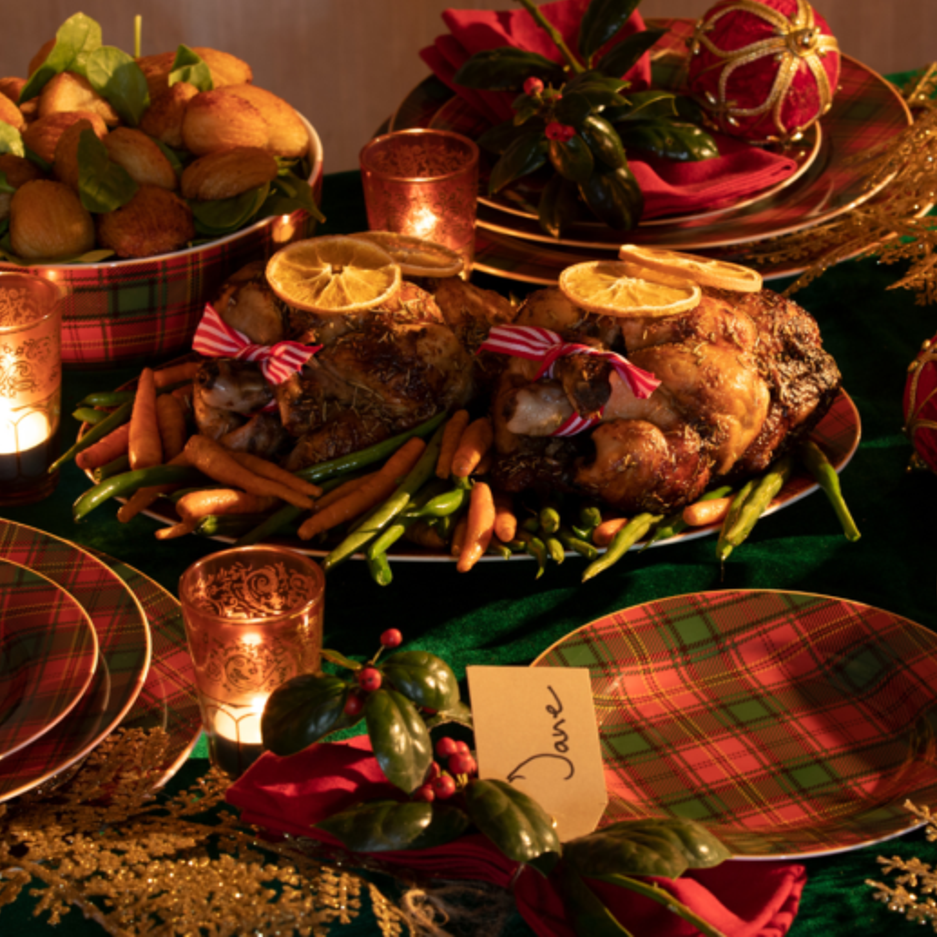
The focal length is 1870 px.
**Question:** Which is the closer of the two, the point at <75, 321> or the place card?
**Answer:** The place card.

**Question:** depth from camera for the plaid charger plate at pixel <778, 716>
**Answer:** 95.8 centimeters.

**Question:** In terms of depth, which comes first from the camera: the red cloth napkin at pixel <649, 171> or the mercury glass votive holder at pixel <4, 381>?
**Answer:** The mercury glass votive holder.

**Question:** If I'm looking through this camera, how far away is the striped red and white ribbon bow at pixel <553, 354>?
**Answer:** 106.4 centimeters.

**Question:** Which is nearer to us in this shot, the point at <390, 531> or the point at <676, 136>?
**Answer:** The point at <390, 531>.

**Question:** Give me the range from the camera to the red tartan plate at pixel <796, 488>.
**Answer:** 109.2 centimeters.

**Question:** the point at <33, 392> further than 53 centimeters from cam
**Answer:** Yes.

